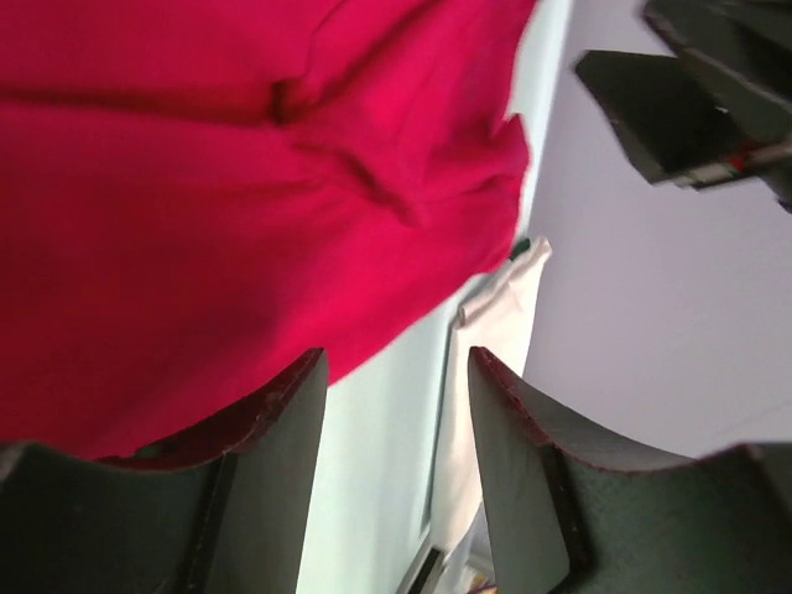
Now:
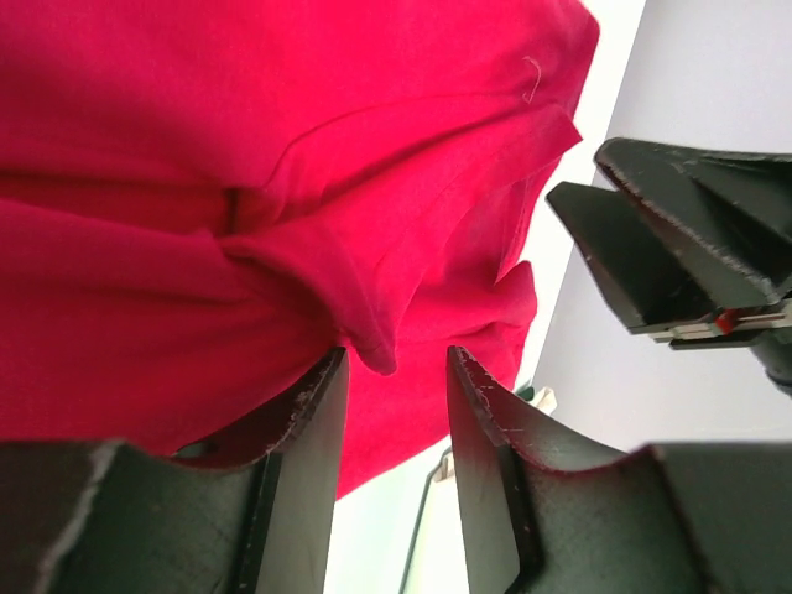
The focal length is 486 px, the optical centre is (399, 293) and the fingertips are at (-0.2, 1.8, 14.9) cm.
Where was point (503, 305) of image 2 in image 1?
[500, 158]
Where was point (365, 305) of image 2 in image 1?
[398, 176]
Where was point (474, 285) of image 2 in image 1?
[474, 142]
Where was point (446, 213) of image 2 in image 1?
[443, 77]
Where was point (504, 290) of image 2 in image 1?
[499, 144]
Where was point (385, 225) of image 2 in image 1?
[398, 96]
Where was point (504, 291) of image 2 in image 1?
[499, 145]
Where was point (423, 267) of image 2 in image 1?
[432, 131]
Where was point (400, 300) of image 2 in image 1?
[418, 164]
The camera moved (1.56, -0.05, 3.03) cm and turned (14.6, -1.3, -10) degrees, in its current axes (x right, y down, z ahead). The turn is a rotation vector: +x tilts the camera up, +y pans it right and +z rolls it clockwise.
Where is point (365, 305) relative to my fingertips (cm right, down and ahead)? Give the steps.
In image 1: (398, 176)
Lens distortion: small
Without the rotation = (398, 176) rotated by (-14.6, 1.3, 10) degrees = (418, 304)
Parallax in x = 418 − 365 = 53 px
Pixels from centre = 418 − 399 = 19 px
Depth = (focal length × move right − pixels from centre × move ahead) ÷ parallax = (486 × 1.56 − 19 × 3.03) ÷ 53 = (758.16 − 57.57) ÷ 53 = 700.59 ÷ 53 = 13.2 cm
Right of the camera = (x − centre x) × depth ÷ focal length = (365 − 399) × 13.2 ÷ 486 = -0.9 cm
Down from the camera = (y − centre y) × depth ÷ focal length = (305 − 293) × 13.2 ÷ 486 = 0.3 cm
From the fingertips = (right, down, depth) − fingertips = (-0.9, 0.3, 13.2) − (-0.2, 1.8, 14.9) = (-0.7, -1.5, -1.7) cm
Between the fingers? no
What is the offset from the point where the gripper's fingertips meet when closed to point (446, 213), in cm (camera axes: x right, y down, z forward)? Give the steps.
In image 1: (443, 77)
Lens distortion: small
Without the rotation = (443, 77) rotated by (-14.6, 1.3, 10) degrees = (475, 223)
Parallax in x = 475 − 446 = 29 px
Pixels from centre = 475 − 399 = 76 px
Depth = (focal length × move right − pixels from centre × move ahead) ÷ parallax = (486 × 1.56 − 76 × 3.03) ÷ 29 = (758.16 − 230.28) ÷ 29 = 527.88 ÷ 29 = 18.2 cm
Right of the camera = (x − centre x) × depth ÷ focal length = (446 − 399) × 18.2 ÷ 486 = 1.8 cm
Down from the camera = (y − centre y) × depth ÷ focal length = (213 − 293) × 18.2 ÷ 486 = -3.0 cm
From the fingertips = (right, down, depth) − fingertips = (1.8, -3.0, 18.2) − (-0.2, 1.8, 14.9) = (2.0, -4.8, 3.3) cm
Between the fingers? no
